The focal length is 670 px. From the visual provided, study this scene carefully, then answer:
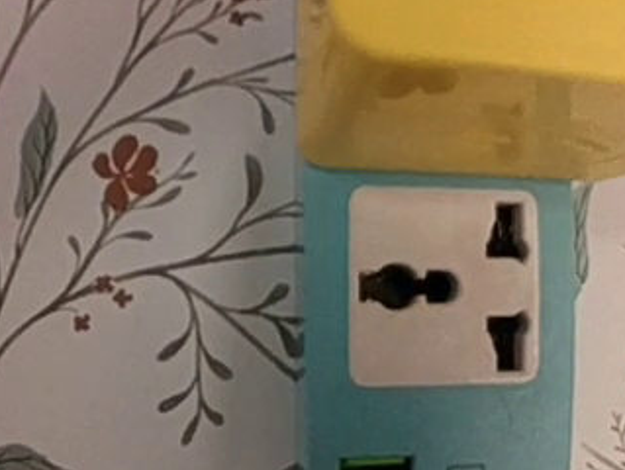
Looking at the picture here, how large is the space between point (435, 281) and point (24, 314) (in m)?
0.088

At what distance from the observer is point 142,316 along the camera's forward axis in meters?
0.138

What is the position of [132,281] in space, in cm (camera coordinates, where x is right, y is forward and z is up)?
(-3.8, 13.9, -1.0)

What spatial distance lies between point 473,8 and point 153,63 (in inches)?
4.06

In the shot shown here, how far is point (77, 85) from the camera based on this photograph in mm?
142

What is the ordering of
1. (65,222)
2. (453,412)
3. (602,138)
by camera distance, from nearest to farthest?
(602,138) < (453,412) < (65,222)

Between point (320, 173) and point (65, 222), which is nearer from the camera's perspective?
point (320, 173)

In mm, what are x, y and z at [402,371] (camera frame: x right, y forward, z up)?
(15, 110, -23)

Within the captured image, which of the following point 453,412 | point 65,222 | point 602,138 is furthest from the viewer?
point 65,222

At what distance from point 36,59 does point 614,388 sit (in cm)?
15.4

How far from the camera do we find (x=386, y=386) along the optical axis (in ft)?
0.360

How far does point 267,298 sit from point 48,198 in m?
0.053

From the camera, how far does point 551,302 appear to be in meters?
0.113

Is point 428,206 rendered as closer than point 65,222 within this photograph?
Yes

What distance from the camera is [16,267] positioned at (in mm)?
137

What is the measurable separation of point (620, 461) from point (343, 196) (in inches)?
3.72

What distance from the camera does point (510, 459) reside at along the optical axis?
109 millimetres

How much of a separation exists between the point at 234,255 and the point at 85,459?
56 mm

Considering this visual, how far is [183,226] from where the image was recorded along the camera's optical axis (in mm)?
140

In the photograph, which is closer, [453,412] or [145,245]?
[453,412]

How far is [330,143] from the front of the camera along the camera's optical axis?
0.092 meters

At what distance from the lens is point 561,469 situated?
110mm

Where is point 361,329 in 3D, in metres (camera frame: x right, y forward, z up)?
(0.008, 0.110, -0.016)
